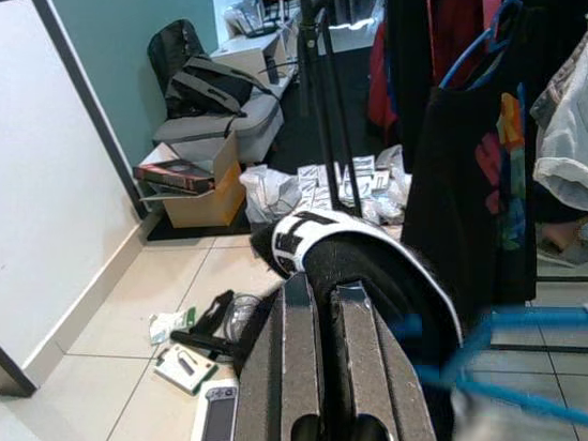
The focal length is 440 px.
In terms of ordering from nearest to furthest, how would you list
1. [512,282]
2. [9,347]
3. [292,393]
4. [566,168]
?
1. [292,393]
2. [566,168]
3. [512,282]
4. [9,347]

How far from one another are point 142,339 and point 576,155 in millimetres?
1226

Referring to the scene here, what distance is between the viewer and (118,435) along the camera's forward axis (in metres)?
1.092

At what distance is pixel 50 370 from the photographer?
1299 mm

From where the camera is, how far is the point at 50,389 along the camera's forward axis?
1260mm

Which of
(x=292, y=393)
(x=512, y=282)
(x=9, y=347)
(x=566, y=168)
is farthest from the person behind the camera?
(x=9, y=347)

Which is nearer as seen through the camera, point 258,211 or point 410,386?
point 410,386

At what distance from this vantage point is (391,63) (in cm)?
75.8

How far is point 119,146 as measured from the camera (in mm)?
1668

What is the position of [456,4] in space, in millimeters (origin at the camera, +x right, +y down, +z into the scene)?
(249, -331, 670)

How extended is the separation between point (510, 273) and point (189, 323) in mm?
933

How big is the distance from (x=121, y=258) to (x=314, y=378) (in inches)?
66.39

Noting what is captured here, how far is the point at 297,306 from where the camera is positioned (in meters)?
0.087

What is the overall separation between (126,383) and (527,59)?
122.9cm

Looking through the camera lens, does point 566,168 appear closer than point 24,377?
Yes

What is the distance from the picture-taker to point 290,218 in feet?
0.473

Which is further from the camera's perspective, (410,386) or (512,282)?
(512,282)

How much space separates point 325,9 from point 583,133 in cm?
43.0

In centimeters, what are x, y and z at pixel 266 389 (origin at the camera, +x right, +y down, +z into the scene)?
(-0.5, 2.7, 7.0)

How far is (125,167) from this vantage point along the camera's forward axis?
1696 millimetres

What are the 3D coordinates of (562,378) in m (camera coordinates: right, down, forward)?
(0.637, 0.375, 1.025)

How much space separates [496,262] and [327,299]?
834 mm

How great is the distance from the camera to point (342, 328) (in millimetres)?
79
